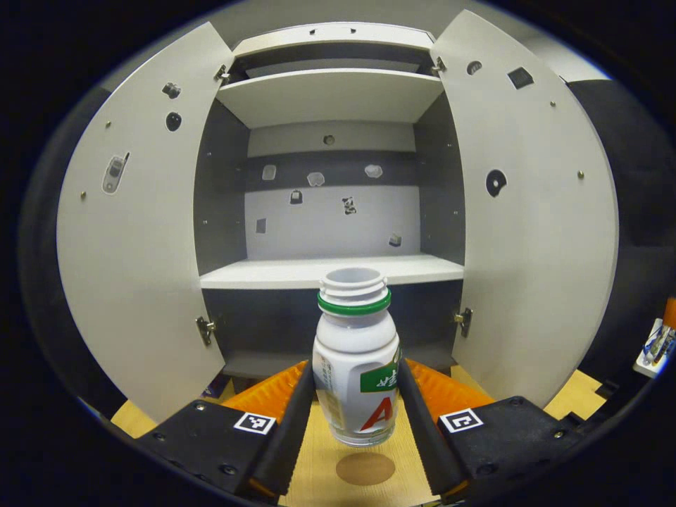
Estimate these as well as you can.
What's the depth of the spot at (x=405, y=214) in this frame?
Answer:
roughly 60.6 centimeters
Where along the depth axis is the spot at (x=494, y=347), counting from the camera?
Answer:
roughly 23.9 centimeters
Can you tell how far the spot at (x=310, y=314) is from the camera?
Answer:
roughly 59.8 centimeters
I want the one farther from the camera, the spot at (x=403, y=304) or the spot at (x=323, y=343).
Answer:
the spot at (x=403, y=304)
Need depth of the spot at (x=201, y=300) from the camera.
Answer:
roughly 33.2 centimeters
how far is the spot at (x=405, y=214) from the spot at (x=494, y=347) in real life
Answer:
roughly 46.4 centimeters
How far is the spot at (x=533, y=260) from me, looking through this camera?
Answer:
roughly 18.3 centimeters
